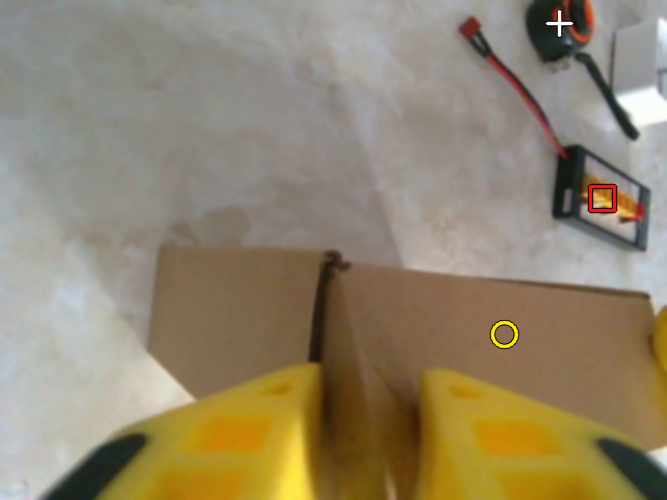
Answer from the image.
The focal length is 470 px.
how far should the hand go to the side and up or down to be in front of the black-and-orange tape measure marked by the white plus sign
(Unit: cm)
right 15.2, up 5.1
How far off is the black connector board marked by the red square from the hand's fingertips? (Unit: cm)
38.2
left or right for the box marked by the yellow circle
right
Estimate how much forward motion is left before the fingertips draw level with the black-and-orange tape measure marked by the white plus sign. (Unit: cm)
33.4
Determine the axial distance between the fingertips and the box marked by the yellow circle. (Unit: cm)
2.4
